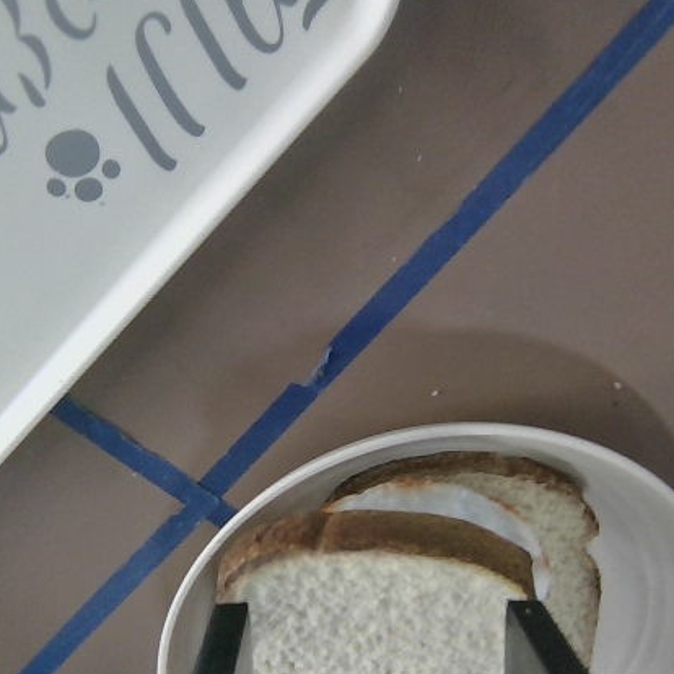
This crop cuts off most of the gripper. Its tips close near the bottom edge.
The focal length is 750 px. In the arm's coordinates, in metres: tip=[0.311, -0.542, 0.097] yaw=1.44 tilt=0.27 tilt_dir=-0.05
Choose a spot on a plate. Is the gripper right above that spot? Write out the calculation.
Plate: at (663, 634)
Going straight down, the gripper lands at: (358, 507)
Gap right in the image ≈ 0.116 m
Gap up in the image ≈ -0.080 m
Image right, in the arm's axes = (cos(yaw), sin(yaw)) = (cos(1.44), sin(1.44)) = (0.130, 0.991)
Image up, in the arm's axes = (-sin(yaw), cos(yaw)) = (-0.991, 0.130)
Move = gap right · image right + gap up · image up = 0.116 · (0.130, 0.991) + (-0.080) · (-0.991, 0.130) = (0.094, 0.105) m
Goal = tip + move = (0.311, -0.542) + (0.094, 0.105) = (0.405, -0.437) m
Distance to move = √(0.094² + 0.105²) = 0.141 m
Lined up (within 0.02 m)? 0.141 ≥ 0.02, so no
